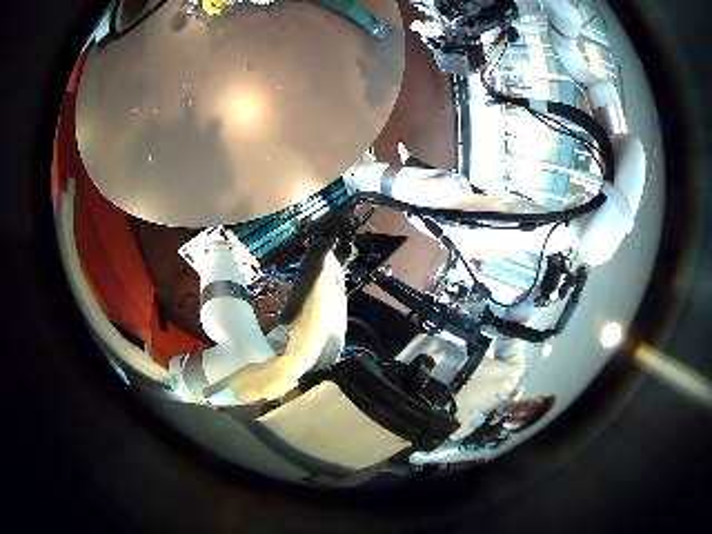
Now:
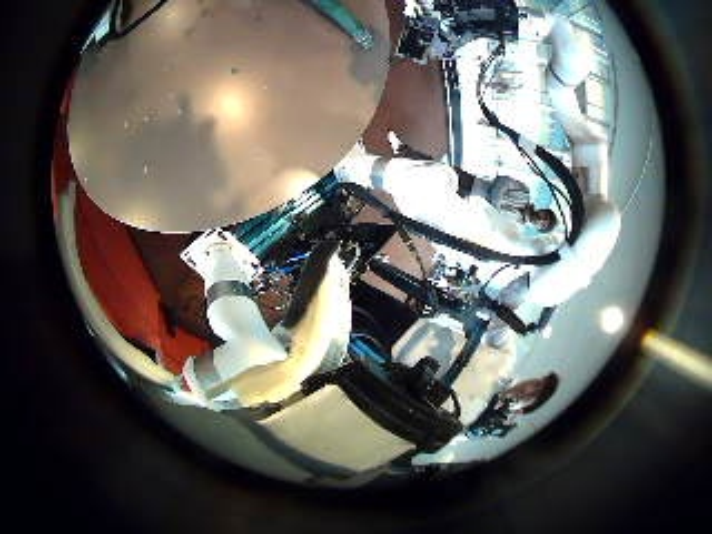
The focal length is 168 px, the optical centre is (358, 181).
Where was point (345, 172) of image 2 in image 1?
[354, 179]
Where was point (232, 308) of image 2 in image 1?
[228, 309]
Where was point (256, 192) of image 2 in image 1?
[264, 192]
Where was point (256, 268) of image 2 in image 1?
[256, 271]
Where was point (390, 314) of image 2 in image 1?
[390, 333]
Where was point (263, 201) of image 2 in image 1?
[270, 201]
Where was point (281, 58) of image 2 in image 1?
[297, 60]
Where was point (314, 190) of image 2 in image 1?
[321, 196]
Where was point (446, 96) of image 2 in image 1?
[455, 115]
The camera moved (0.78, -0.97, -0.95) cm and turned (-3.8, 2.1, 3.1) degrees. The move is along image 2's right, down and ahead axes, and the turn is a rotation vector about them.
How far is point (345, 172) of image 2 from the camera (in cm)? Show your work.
Same point in image 1: (354, 179)
Lens distortion: small
Corrected for the turn = (354, 179) rotated by (3.8, -2.1, -3.1) degrees = (347, 168)
Parallax in y = 168 - 172 = -4 px, too small to triangulate
Estimated depth ≈ 49.5 cm
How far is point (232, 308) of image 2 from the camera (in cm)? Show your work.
Same point in image 1: (228, 309)
Lens distortion: too large to triangulate
Estimated depth ≈ 17.4 cm
